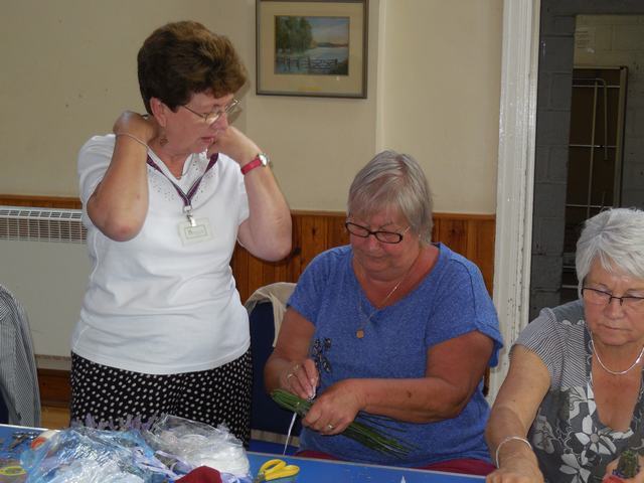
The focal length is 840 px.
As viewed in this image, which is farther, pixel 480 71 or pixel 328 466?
pixel 480 71

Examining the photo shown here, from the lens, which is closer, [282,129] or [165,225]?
[165,225]

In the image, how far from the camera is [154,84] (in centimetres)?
187

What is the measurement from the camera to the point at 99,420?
1879 millimetres

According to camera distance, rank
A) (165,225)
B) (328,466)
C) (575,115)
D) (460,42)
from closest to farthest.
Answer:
(328,466) < (165,225) < (460,42) < (575,115)

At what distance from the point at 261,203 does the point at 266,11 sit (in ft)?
5.78

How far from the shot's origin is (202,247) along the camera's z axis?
1.92m

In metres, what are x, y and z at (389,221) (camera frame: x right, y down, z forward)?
(0.15, -0.04, 1.89)

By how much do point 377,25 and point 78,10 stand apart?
1.33m

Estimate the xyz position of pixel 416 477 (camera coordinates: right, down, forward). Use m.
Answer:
(0.17, 0.43, 1.53)

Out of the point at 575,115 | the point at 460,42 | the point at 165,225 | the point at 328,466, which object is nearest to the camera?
the point at 328,466

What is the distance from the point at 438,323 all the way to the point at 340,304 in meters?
0.25

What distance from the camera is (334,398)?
68.6 inches

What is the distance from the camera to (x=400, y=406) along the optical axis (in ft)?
5.97

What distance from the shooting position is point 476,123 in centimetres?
362

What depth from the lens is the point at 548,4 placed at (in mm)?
3889

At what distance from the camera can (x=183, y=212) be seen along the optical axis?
192 centimetres

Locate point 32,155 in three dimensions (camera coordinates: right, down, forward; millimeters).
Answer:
(-1324, -394, 3859)

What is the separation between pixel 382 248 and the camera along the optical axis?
191cm

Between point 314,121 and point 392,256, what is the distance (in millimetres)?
1812

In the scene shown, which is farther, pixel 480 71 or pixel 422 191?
pixel 480 71

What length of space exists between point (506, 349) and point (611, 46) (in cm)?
478

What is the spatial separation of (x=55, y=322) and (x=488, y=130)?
2.10m
